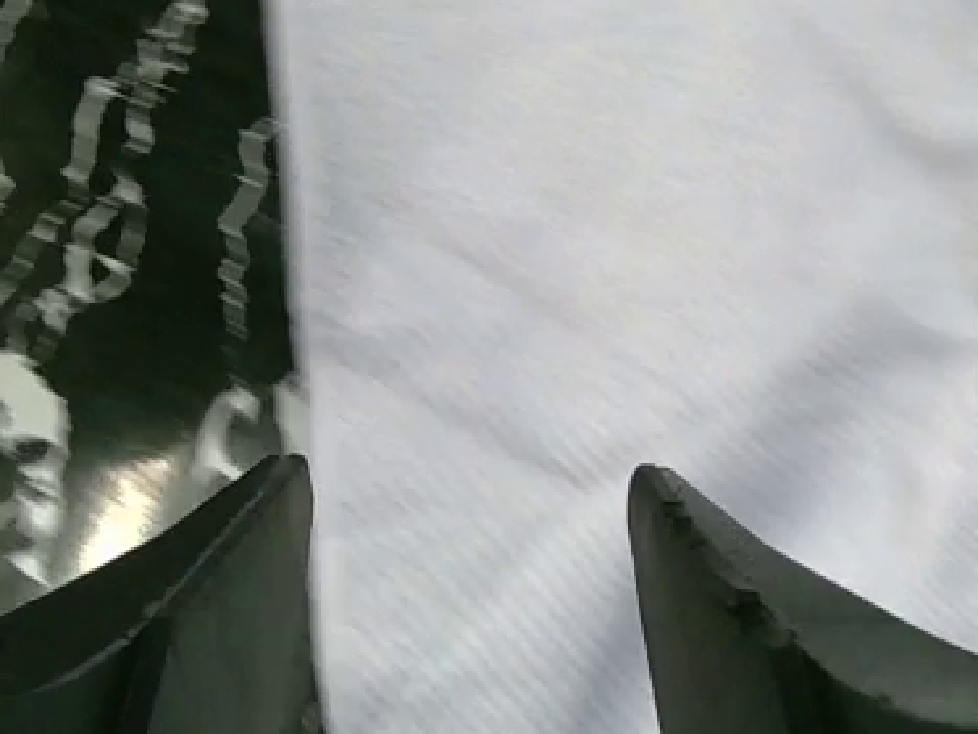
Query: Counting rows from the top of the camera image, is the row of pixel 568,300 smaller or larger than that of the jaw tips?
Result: smaller
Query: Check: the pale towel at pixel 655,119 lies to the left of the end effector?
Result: no
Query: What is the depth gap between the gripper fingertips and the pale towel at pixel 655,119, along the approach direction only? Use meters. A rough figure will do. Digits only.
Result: 0.14
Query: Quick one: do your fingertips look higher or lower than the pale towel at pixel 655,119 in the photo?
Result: lower
